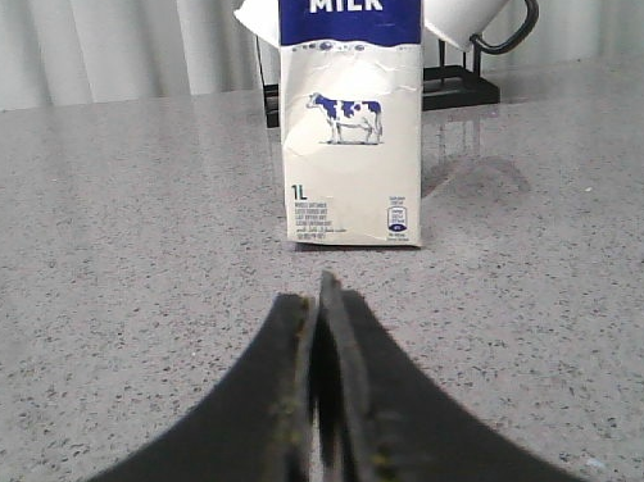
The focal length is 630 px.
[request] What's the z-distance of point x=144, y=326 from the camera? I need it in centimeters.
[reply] The camera is 29.8 centimeters from point x=144, y=326.
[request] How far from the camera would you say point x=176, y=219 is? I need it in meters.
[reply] It's 0.409 meters away.
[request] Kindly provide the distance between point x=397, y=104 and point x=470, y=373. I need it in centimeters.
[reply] I'd say 13.3 centimeters.
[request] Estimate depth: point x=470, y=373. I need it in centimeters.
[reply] I'd estimate 25.0 centimeters.
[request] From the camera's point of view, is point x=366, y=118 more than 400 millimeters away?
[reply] no
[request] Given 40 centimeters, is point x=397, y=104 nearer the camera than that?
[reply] yes
